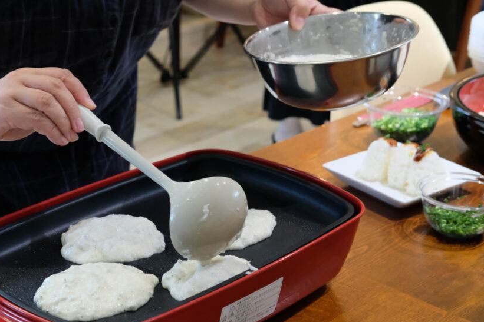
Out of the small batter pancake at pixel (95, 291) and the glass bowl at pixel (406, 113), closest to the camera is the small batter pancake.
The camera is separated from the white plastic ladle at pixel (188, 200) by 799 millimeters.
In real life, the small batter pancake at pixel (95, 291) is about 113 millimeters long.
The longest measurement of the glass bowl at pixel (406, 113) is around 105 millimeters.
